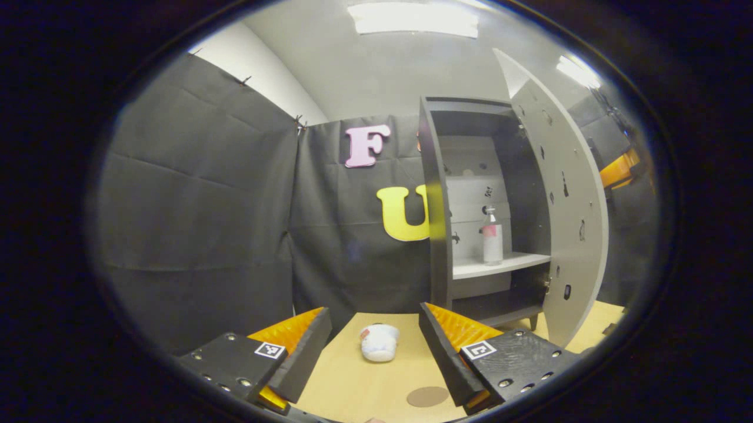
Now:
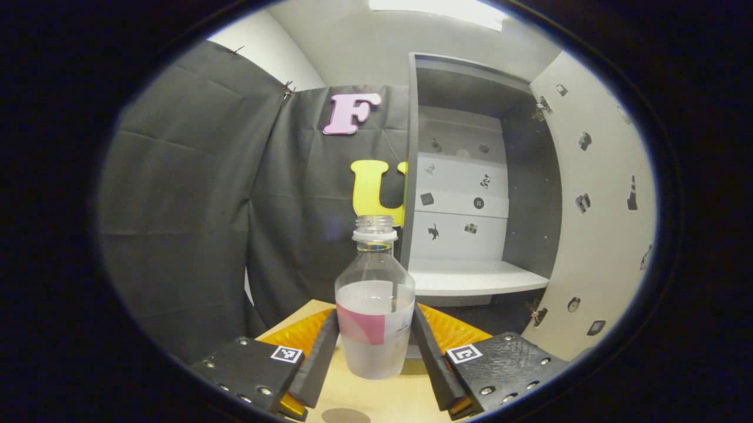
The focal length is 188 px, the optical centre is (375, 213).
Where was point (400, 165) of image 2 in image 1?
[418, 189]
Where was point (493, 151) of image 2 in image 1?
[490, 166]
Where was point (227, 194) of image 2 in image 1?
[267, 227]
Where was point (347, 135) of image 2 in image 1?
[367, 167]
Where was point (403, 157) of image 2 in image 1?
[420, 181]
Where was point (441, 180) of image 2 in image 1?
[454, 196]
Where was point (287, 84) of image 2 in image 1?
[297, 119]
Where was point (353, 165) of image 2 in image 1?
[378, 193]
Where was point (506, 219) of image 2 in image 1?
[509, 219]
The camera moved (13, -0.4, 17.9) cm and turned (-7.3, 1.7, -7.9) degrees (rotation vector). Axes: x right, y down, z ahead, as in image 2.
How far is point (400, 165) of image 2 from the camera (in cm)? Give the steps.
Same point in image 1: (418, 189)
Lens distortion: too large to triangulate
Depth by eye ≈ 87.9 cm
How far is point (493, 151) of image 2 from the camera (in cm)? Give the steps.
Same point in image 1: (490, 166)
Lens distortion: too large to triangulate
Depth by eye ≈ 60.8 cm
